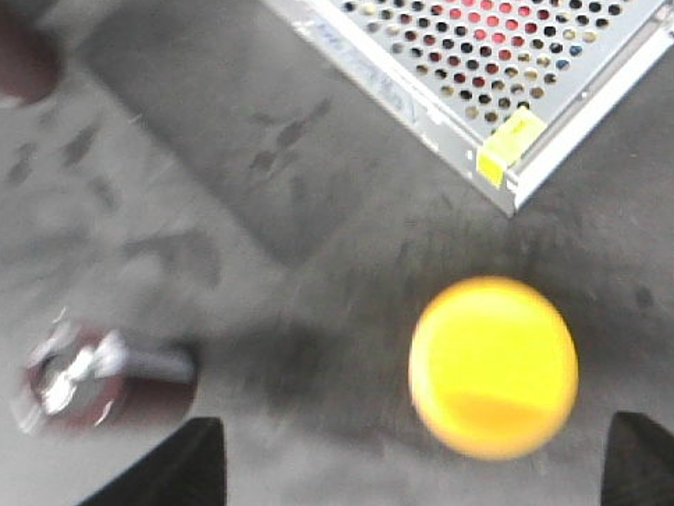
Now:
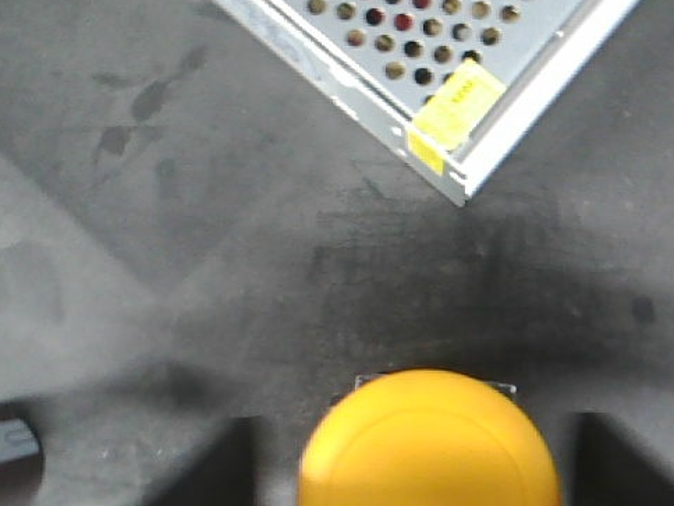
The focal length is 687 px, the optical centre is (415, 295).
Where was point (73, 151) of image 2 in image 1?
[233, 167]
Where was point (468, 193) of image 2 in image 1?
[516, 205]
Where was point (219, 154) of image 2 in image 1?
[337, 173]
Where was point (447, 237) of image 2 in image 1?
[499, 238]
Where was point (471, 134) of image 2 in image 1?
[522, 156]
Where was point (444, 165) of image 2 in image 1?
[503, 176]
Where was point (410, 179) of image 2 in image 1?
[473, 195]
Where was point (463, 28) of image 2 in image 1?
[518, 87]
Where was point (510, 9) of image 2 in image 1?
[550, 76]
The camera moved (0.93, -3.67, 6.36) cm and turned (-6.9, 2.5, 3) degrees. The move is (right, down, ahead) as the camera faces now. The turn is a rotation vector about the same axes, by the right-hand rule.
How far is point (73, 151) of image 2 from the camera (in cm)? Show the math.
Match in image 1: (233, 167)
Lens distortion: small
With the camera's turn undone = (233, 167) rotated by (6.9, -2.5, -3) degrees = (186, 88)
Disparity in x = 186 − 73 = 113 px
Pixels from centre = 186 − 415 = -229 px
Depth = (focal length × move right − pixels from centre × move ahead) ÷ disparity = (687 × 0.93 − (-229) × 6.36) ÷ 113 = (638.91 − (-1456.44)) ÷ 113 = 2095.35 ÷ 113 = 18.5 cm
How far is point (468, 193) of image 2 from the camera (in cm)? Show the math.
Match in image 1: (516, 205)
Lens distortion: small
With the camera's turn undone = (516, 205) rotated by (6.9, -2.5, -3) degrees = (480, 115)
Disparity in y = 115 − 193 = -78 px
Pixels from centre = 115 − 295 = -180 px
Depth = (focal length × move down − pixels from centre × move ahead) ÷ disparity = (687 × (-3.67) − (-180) × 6.36) ÷ (-78) = (-2521.29 − (-1144.8)) ÷ (-78) = -1376.49 ÷ (-78) = 17.6 cm
